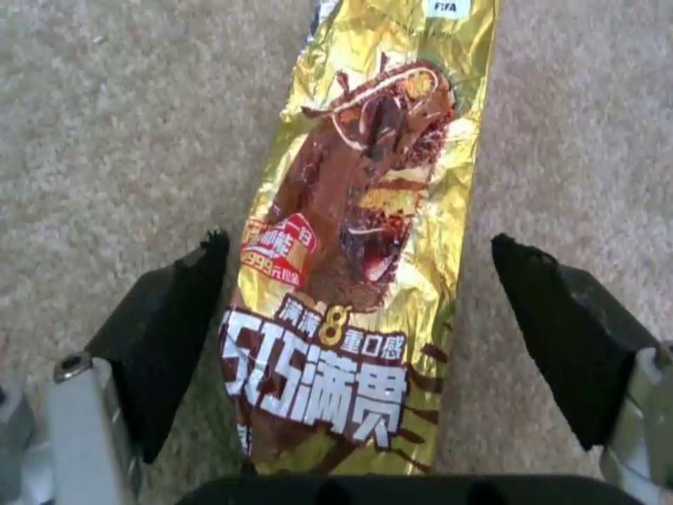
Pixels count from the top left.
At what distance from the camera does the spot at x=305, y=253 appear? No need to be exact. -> 10 centimeters
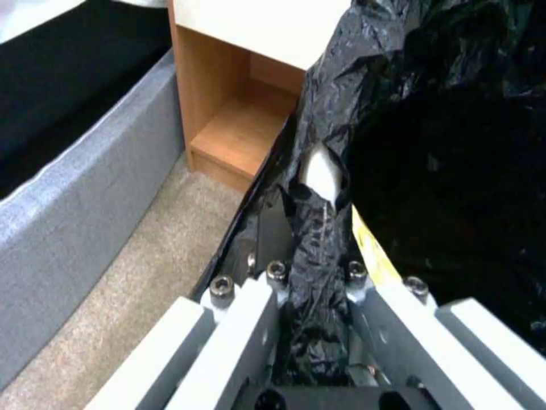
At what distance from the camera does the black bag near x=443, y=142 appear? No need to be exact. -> 20 centimeters
